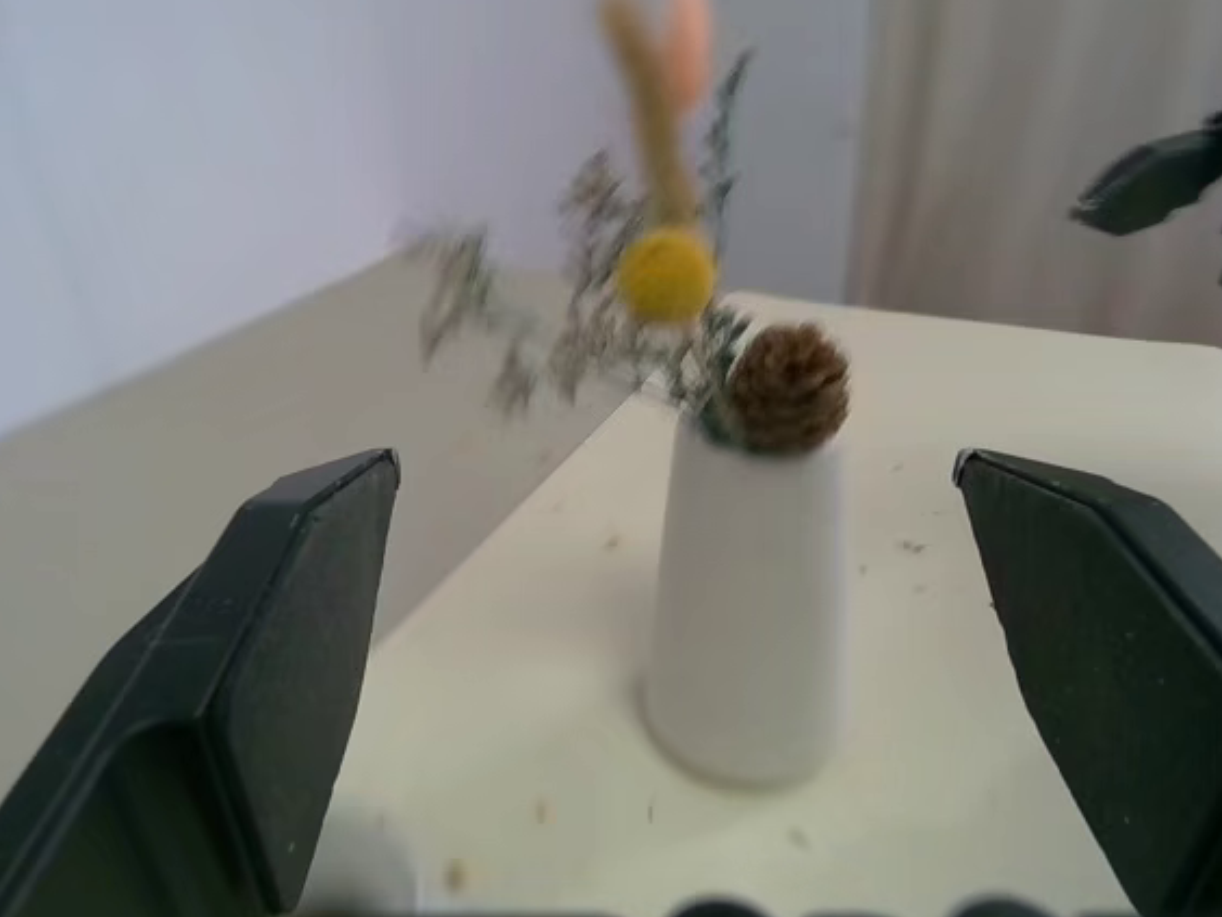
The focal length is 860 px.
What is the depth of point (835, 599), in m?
0.308
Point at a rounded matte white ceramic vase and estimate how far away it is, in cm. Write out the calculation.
Location: (748, 657)
Edges: (660, 595), (843, 617)
Size in pixels = sqrt((843 - 660)^2 + (617 - 595)^2) = 184 px
True size ≈ 6.8 cm
Distance from the camera = focal length * true size / size in pixels = 860 * 6.8 / 184 = 31.8 cm
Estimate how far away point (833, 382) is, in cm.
25.4
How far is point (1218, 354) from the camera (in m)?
0.635
